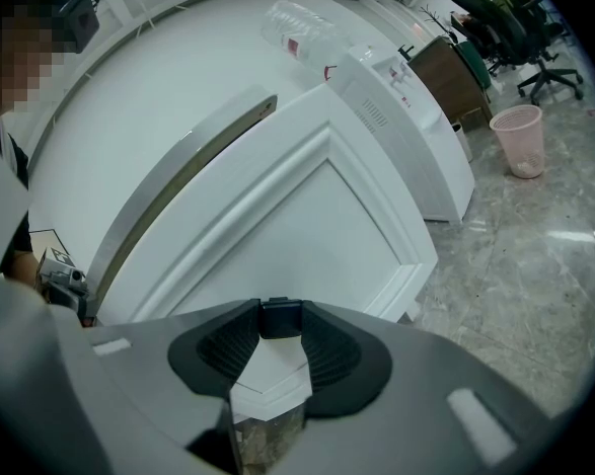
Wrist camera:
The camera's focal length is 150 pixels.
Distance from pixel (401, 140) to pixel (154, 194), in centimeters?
80.8
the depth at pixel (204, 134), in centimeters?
19.7
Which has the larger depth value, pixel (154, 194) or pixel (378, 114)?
pixel (378, 114)
